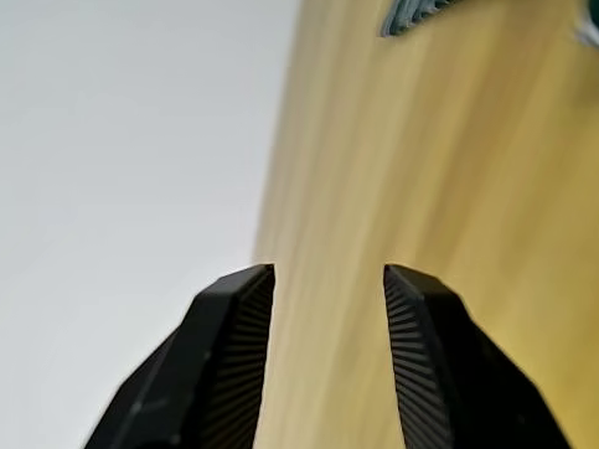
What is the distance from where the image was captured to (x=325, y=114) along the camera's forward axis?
0.448m

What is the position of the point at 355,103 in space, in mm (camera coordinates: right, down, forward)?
(55, -118, 364)

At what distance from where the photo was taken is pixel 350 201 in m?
0.350

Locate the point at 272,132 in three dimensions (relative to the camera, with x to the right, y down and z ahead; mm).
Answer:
(-48, -164, 672)

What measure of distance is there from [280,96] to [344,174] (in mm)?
340

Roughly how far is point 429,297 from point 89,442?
6.0 cm

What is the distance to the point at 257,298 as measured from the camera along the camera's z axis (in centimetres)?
8.2

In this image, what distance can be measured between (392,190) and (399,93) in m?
0.075

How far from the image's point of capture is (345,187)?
0.364 meters

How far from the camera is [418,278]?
8.3cm

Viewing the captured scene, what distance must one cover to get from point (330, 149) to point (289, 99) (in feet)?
0.804

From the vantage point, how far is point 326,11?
48.3 centimetres

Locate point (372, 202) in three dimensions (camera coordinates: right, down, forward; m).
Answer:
(0.060, -0.018, 0.304)

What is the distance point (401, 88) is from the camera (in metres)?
0.281

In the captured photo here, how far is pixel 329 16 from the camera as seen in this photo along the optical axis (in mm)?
470

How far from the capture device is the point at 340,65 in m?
0.418
